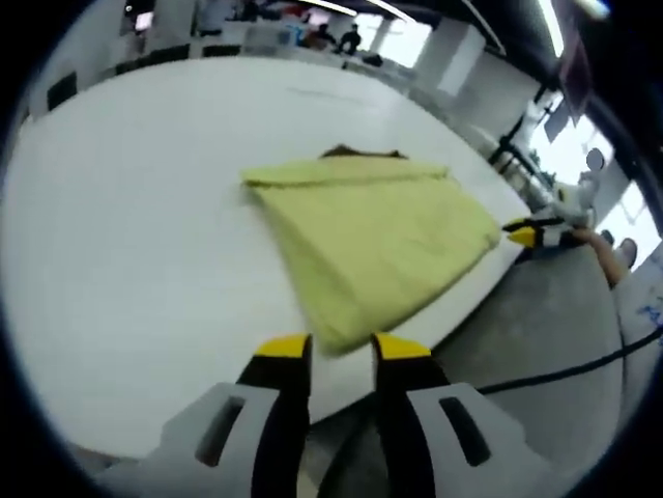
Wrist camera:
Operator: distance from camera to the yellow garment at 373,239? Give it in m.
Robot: Close to 0.199 meters.
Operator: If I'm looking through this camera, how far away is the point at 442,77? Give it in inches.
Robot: It's roughly 114.6 inches from the lens.
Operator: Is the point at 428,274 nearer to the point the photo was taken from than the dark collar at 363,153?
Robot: Yes.
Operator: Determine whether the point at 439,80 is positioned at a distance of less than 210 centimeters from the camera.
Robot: No.
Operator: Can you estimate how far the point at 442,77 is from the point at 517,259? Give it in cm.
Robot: Around 438.9 centimeters.
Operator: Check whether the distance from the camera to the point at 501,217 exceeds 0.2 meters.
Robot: Yes.
